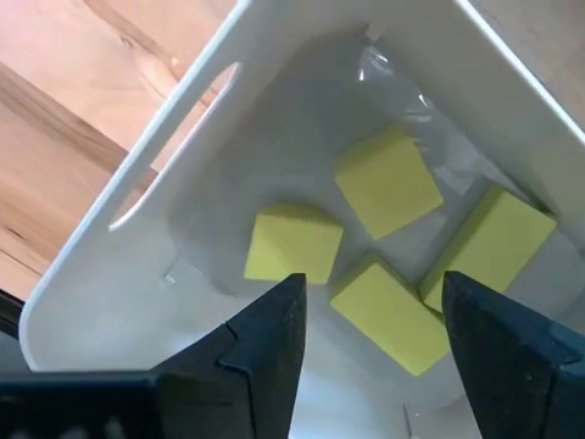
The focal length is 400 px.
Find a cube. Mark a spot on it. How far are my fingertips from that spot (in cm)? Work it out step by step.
Where the fingertips would meet: pixel (380, 289), depth ≈ 10.9 cm
Cube: pixel (297, 232), depth ≈ 16.4 cm
Ahead = object depth - fingertip depth = 16.4 - 10.9 = 5.5 cm
Right of the fingertips ≈ -2.9 cm
Down from the fingertips ≈ -1.4 cm
Distance = sqrt(ahead^2 + right^2 + down^2) = sqrt(5.5^2 + (-2.9)^2 + (-1.4)^2) = 6.4 cm
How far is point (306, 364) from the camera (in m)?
0.212
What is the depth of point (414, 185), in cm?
15.2
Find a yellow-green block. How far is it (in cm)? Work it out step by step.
Position in the image: (384, 178)
Edges: (364, 140), (407, 224)
Size in pixels = sqrt((407 - 364)^2 + (224 - 140)^2) = 94 px
True size ≈ 3.8 cm
Depth = focal length * true size / size in pixels = 400 * 3.8 / 94 = 16.2 cm
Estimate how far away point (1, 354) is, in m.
0.202
